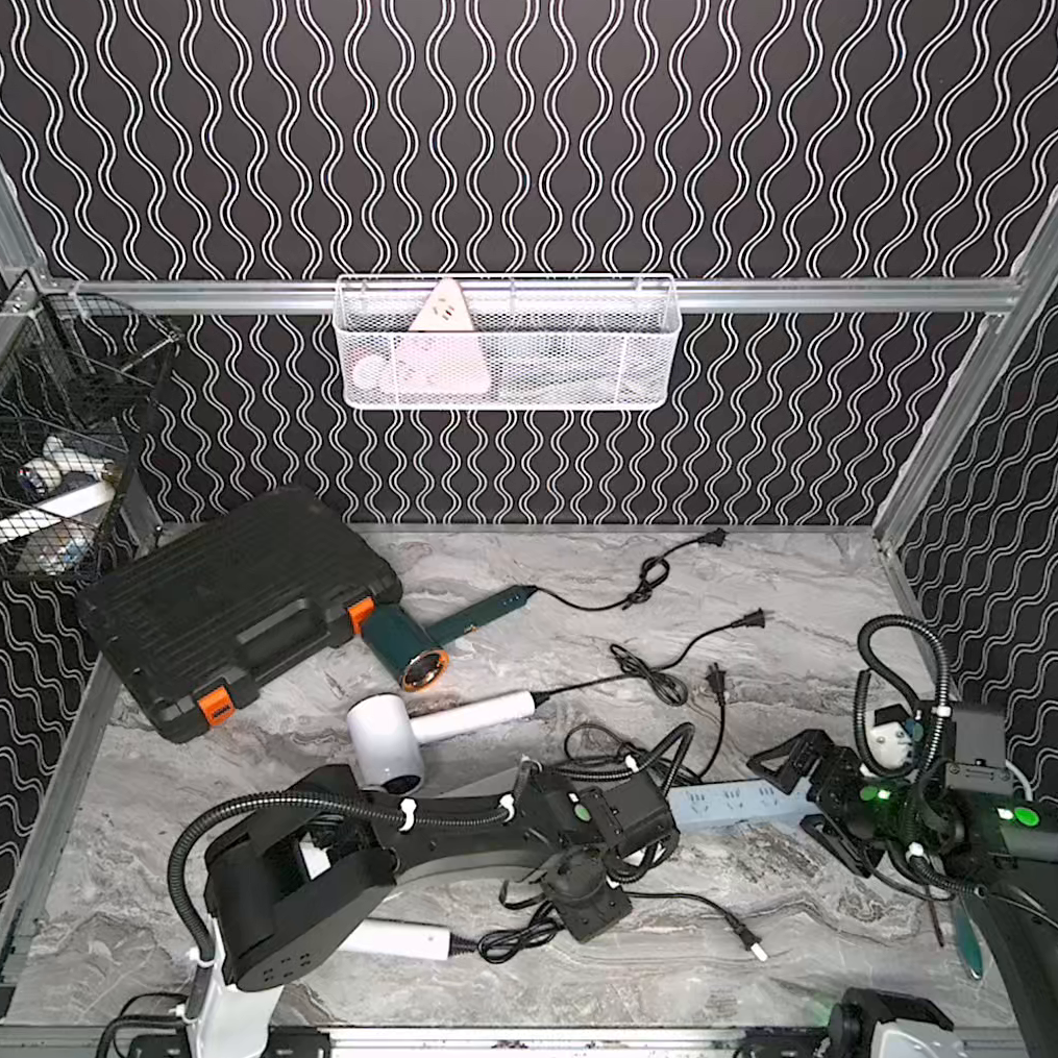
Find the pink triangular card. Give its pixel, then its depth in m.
(441, 352), 0.874 m
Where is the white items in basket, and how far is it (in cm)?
(69, 493), 77.5 cm
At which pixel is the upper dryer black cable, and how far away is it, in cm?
(661, 679), 103.7 cm
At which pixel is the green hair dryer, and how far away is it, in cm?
(415, 651), 99.4 cm
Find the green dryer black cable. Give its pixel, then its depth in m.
(655, 570), 1.174 m
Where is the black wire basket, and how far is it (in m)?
(26, 472), 0.854 m
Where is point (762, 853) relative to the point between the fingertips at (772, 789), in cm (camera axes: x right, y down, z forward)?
2.7, 9.7, 10.3
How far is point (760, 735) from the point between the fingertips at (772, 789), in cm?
21.2
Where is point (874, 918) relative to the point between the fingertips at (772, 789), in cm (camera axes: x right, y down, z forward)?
13.4, 15.6, 5.9
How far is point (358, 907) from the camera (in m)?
0.466
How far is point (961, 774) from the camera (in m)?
0.602
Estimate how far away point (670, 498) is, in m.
1.228
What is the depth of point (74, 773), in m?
1.016
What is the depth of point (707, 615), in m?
1.125
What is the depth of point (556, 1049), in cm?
78.3
